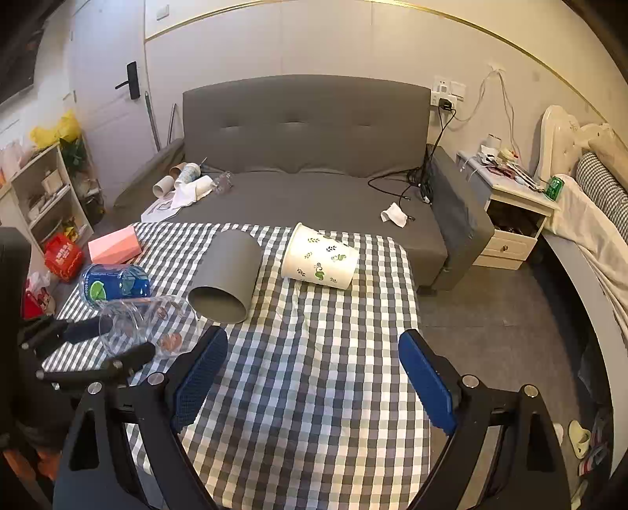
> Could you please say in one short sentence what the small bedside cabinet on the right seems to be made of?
It seems to be made of wood.
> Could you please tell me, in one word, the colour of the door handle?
Black
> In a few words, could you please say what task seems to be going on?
Possibly tidying up scattered items
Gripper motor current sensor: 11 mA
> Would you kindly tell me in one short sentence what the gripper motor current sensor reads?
The gripper motor current sensor reads 11 mA.
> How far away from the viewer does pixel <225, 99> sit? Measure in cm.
around 85.8 centimeters
